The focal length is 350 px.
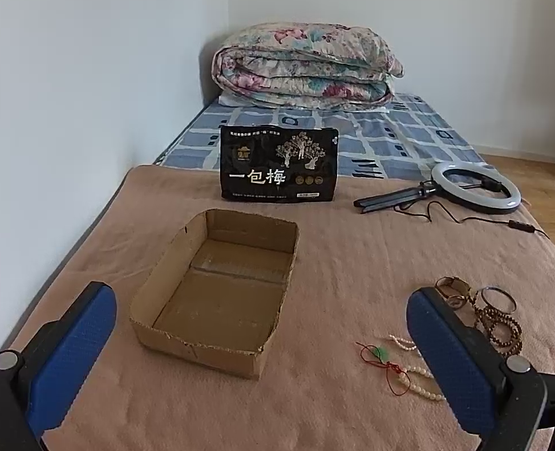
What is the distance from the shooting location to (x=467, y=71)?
5.167 ft

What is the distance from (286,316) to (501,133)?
76.75 inches

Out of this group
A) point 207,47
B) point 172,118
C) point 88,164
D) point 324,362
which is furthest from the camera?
point 207,47

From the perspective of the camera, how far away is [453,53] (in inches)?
60.29

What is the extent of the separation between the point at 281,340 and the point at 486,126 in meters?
1.915

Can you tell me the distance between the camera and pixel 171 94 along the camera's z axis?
97.2 cm

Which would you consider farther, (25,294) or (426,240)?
(426,240)

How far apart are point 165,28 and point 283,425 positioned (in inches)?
38.40

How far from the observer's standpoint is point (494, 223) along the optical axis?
2.187 ft

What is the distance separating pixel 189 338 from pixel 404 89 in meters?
1.703

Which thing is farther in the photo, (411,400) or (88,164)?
(88,164)

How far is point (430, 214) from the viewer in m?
0.698

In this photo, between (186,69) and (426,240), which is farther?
(186,69)

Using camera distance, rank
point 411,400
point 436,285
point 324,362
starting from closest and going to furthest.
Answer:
point 411,400 → point 324,362 → point 436,285

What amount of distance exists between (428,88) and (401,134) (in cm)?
78.4

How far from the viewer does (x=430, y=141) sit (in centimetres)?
110.4

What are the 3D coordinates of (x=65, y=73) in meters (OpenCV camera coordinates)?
(-0.358, -0.248, 0.473)

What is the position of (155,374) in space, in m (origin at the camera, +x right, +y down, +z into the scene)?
(-0.144, 0.185, 0.382)

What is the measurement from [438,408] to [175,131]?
1.009 metres

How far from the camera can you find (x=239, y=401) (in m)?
0.364

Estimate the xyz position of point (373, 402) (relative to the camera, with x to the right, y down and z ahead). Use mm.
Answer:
(113, 207, 362)

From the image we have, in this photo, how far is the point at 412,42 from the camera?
1.529 m

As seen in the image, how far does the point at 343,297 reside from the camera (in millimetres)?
503
